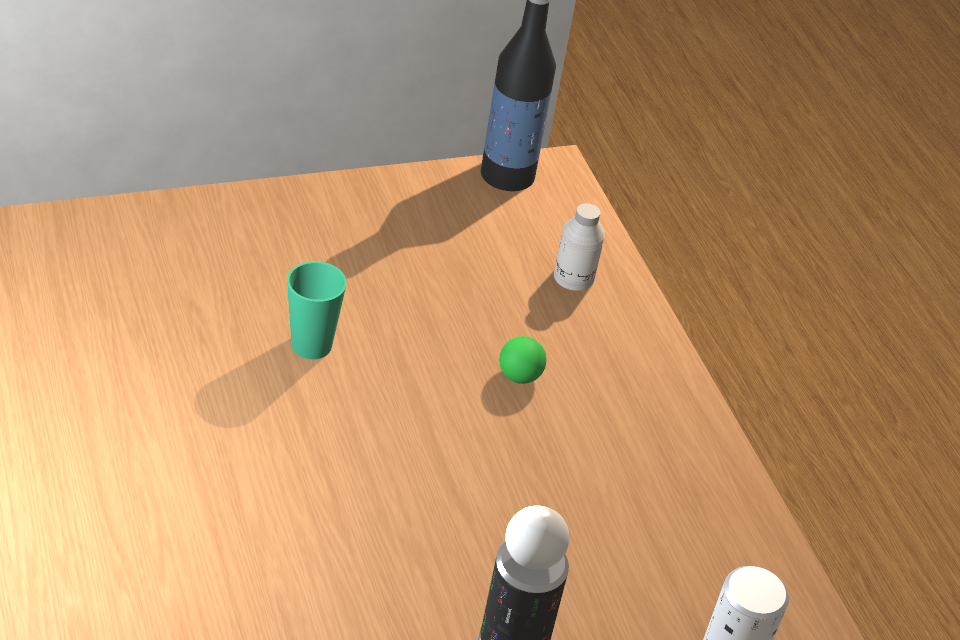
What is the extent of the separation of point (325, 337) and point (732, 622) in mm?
601

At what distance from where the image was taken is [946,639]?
2.863 metres

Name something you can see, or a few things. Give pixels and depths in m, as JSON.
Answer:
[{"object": "can", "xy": [522, 599], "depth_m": 1.479}, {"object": "cup", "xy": [314, 307], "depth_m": 1.913}]

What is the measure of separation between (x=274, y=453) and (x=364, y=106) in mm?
648

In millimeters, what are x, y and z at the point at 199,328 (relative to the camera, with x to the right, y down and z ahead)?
(-337, 10, 1998)

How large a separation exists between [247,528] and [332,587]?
4.67 inches

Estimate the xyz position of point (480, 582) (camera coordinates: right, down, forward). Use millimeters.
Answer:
(1, 280, 1773)

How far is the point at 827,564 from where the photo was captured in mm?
2952

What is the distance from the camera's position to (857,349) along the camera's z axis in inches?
132.97

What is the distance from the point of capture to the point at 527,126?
2192 mm

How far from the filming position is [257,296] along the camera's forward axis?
2051 millimetres

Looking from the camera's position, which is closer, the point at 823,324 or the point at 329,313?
the point at 329,313

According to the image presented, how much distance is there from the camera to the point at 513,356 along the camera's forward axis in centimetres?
196.2

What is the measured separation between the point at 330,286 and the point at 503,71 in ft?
1.294

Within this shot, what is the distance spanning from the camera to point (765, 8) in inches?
168.94

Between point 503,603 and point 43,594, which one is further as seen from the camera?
point 43,594

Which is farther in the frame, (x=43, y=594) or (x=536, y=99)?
(x=536, y=99)

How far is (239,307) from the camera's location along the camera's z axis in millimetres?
2033
